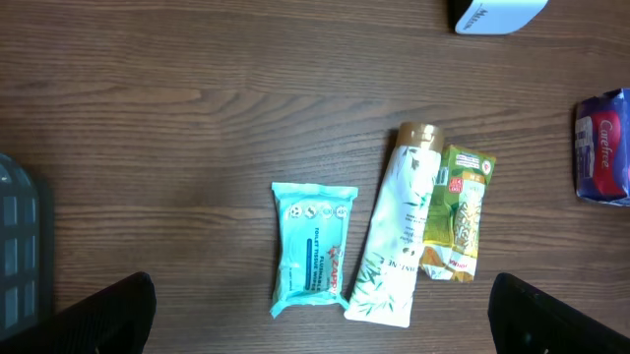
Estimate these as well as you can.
Only counting the approach direction, the blue-purple packet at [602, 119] is forward of the fingertip plane by 28.0 centimetres.
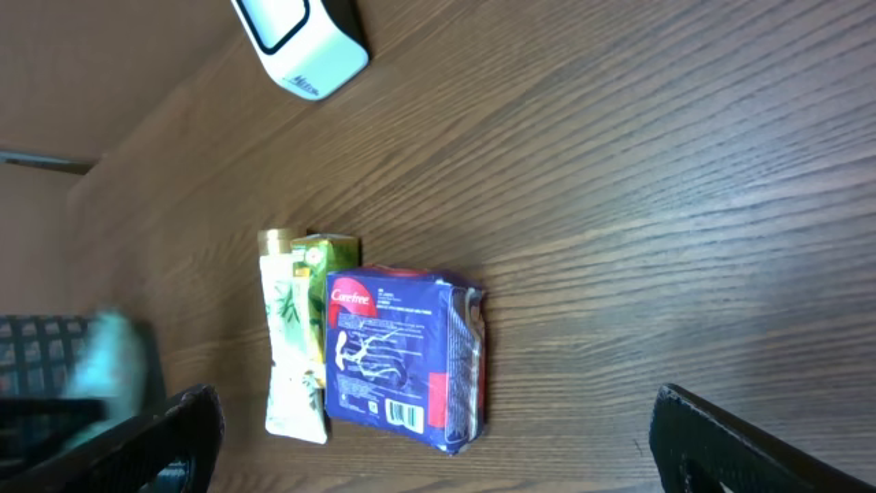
Only counting the approach direction, the white scanner is forward of the fingertip plane by 35.6 centimetres.
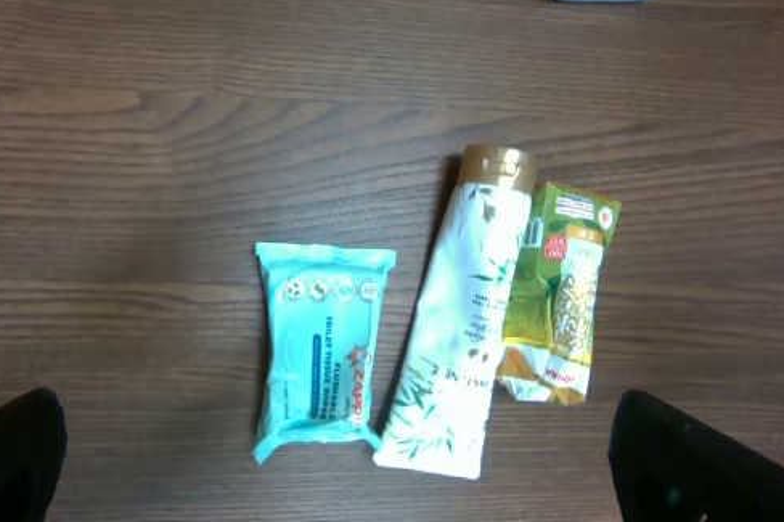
Only counting the approach direction, the packet at [323, 281] is forward of the fingertip plane by 20.2 centimetres.
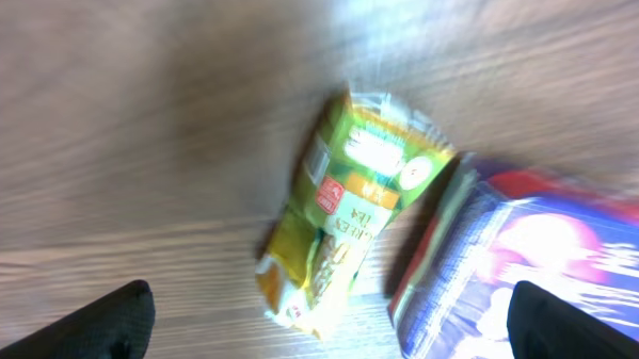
Only counting the approach direction, the green packet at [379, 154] is forward of the fingertip plane by 8.0 centimetres.
